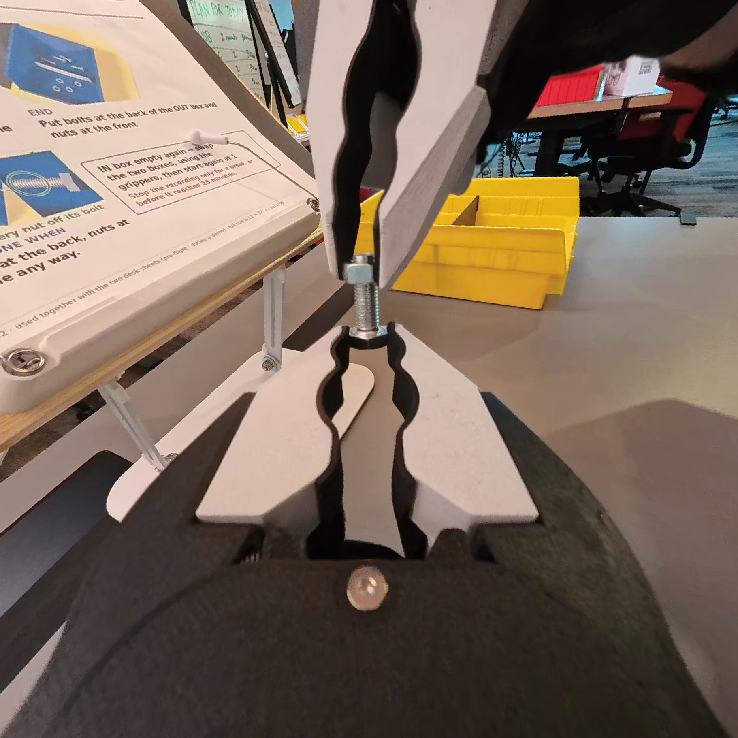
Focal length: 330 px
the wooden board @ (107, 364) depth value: 15.3 cm
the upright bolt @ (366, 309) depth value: 13.0 cm
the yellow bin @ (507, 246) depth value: 36.0 cm
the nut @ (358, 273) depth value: 12.2 cm
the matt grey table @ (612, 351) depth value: 33.3 cm
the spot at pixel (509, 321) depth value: 39.5 cm
